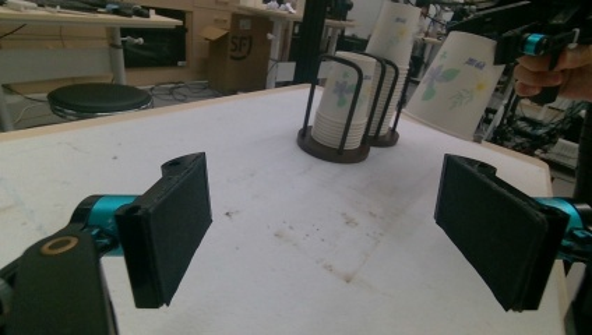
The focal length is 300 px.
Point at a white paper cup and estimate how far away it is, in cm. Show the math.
Position in the image: (448, 101)
Opposite edges: (429, 68), (490, 95)
Size in the image = √((490 - 429)² + (95 - 68)²) = 67 px
True size ≈ 5.6 cm
Depth = focal length × true size / size in the image = 300 × 5.6 / 67 = 25.1 cm
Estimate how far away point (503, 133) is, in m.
1.855
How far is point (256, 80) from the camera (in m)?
2.872
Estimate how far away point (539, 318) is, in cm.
22.9
